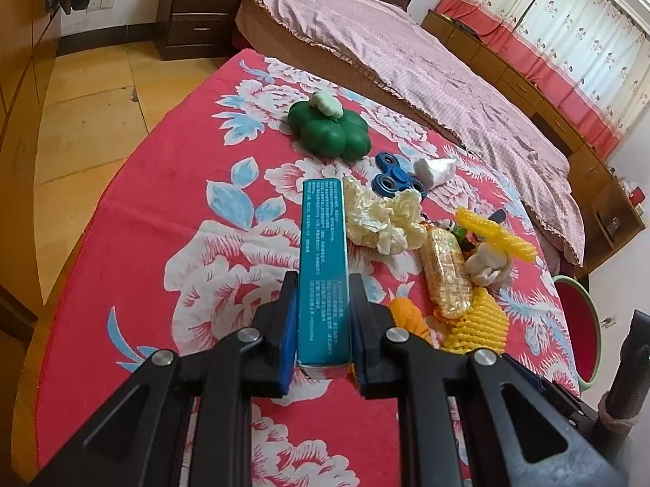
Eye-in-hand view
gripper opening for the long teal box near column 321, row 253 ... 19 mm
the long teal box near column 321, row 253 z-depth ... 114 mm
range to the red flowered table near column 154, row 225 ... 170 mm
